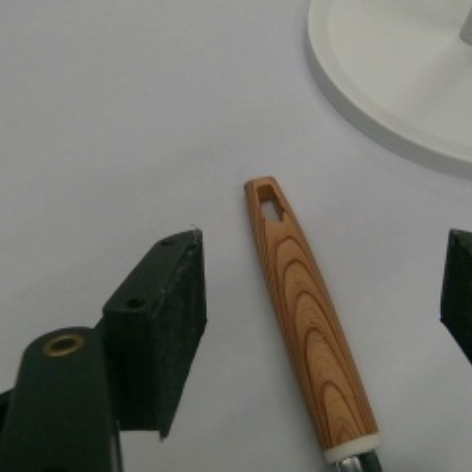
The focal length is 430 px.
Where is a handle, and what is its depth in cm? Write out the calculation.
Pixel: (307, 317)
Edge pixels: (280, 327), (334, 308)
Apparent size = sqrt((334 - 280)^2 + (327 - 308)^2) = 57 px
True size ≈ 2.1 cm
Depth = focal length * true size / apparent size = 430 * 2.1 / 57 = 15.8 cm
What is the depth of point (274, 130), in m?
0.225
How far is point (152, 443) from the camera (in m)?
0.149
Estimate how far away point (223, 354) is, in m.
0.165
